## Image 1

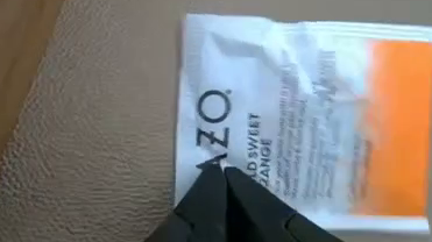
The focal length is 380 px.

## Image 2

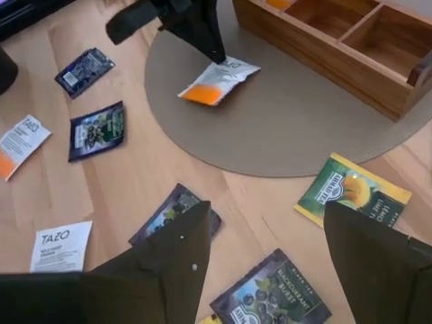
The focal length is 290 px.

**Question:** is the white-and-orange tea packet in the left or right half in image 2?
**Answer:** left

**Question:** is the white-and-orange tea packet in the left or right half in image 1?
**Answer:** right

